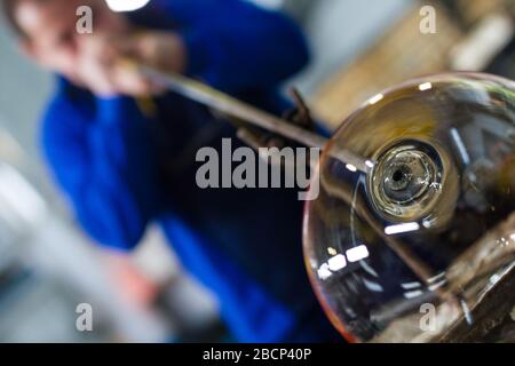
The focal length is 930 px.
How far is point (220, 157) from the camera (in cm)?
221.1
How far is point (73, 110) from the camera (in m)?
2.541
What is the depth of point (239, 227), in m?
2.264
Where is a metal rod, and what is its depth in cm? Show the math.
Location: (245, 111)
Edges: (133, 63), (366, 166)
Apparent size = √((366 − 133)² + (166 − 63)²) = 255 px
Actual size ≈ 50.0 cm
Distance = focal length × actual size ÷ apparent size = 930 × 50.0 ÷ 255 = 182.4 cm
